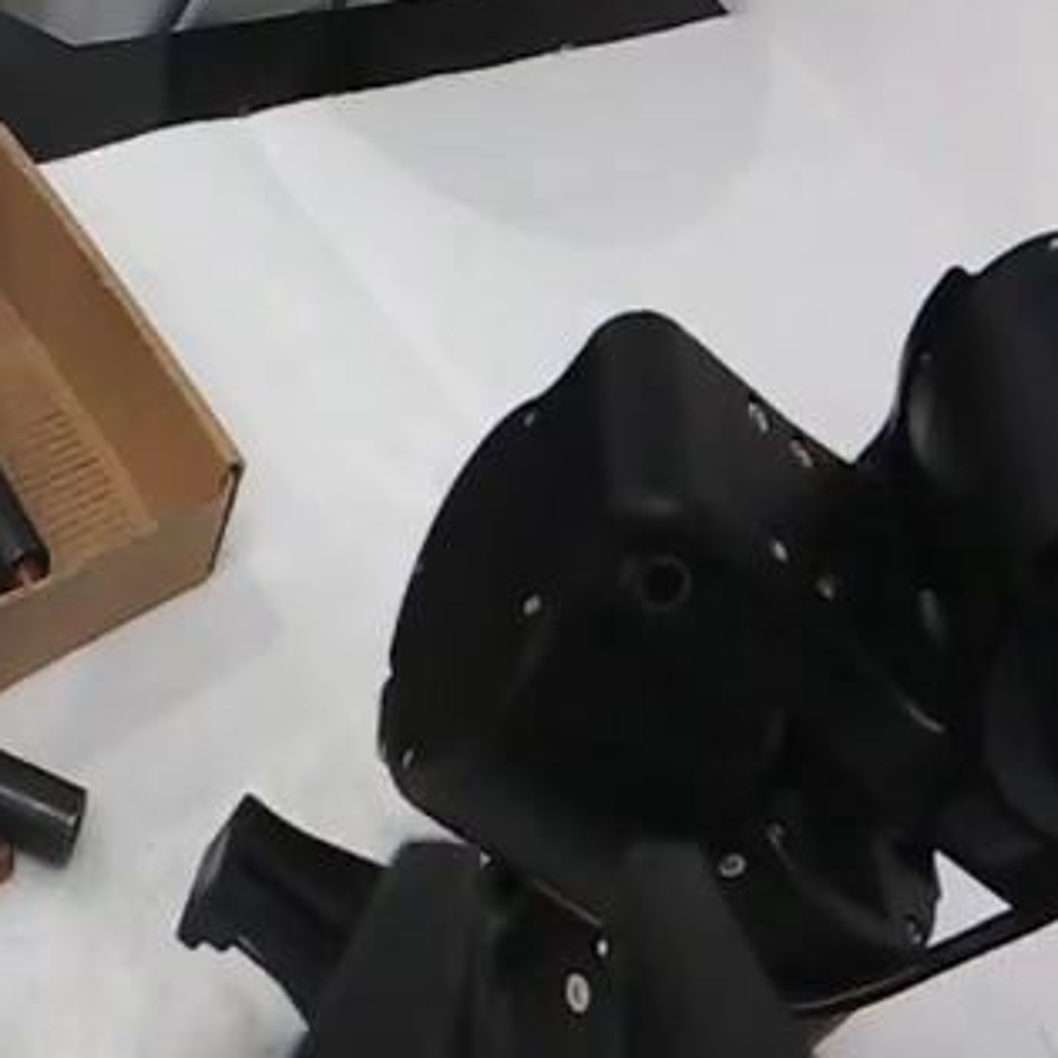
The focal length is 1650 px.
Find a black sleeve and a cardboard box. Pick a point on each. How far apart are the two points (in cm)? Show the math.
Black sleeve: pixel (21, 807), depth ≈ 40.3 cm
Cardboard box: pixel (149, 431), depth ≈ 49.5 cm
Gap across the image ≈ 9.4 cm
Depth gap = 49.5 - 40.3 = 9.2 cm
Distance = √(gap across the image² + depth gap²) = √(9.4² + 9.2²) = 13.2 cm
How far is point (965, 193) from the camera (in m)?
0.76
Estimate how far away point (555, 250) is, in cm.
66.7
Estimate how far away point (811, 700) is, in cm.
25.8
